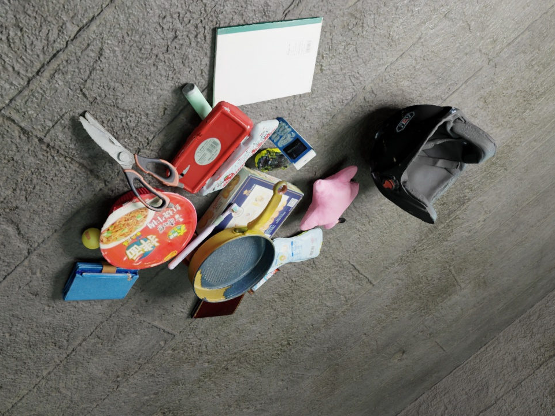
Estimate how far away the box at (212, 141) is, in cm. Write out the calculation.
Endpoints: (242, 111), (178, 182)
Real span ~ 17.4 cm
Span in pixels = sqrt((242 - 178)**2 + (182 - 111)**2) = 96 px
Focal length ~ 530 px
Depth = focal length * real span / span in pixels = 530 * 17.4 / 96 = 96.1 cm
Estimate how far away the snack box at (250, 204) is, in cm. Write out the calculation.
Endpoints: (196, 231), (303, 193)
Real span ~ 24.9 cm
Span in pixels = sqrt((303 - 196)**2 + (231 - 193)**2) = 114 px
Depth = focal length * real span / span in pixels = 530 * 24.9 / 114 = 115.8 cm
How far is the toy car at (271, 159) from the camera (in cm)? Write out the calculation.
Endpoints: (253, 161), (288, 161)
Real span ~ 7.2 cm
Span in pixels = 288 - 253 = 35 px
Depth = focal length * real span / span in pixels = 530 * 7.2 / 35 = 109.0 cm
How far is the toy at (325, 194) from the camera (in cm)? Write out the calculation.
Endpoints: (356, 166), (300, 229)
Real span ~ 19.9 cm
Span in pixels = sqrt((356 - 300)**2 + (229 - 166)**2) = 84 px
Depth = focal length * real span / span in pixels = 530 * 19.9 / 84 = 125.6 cm
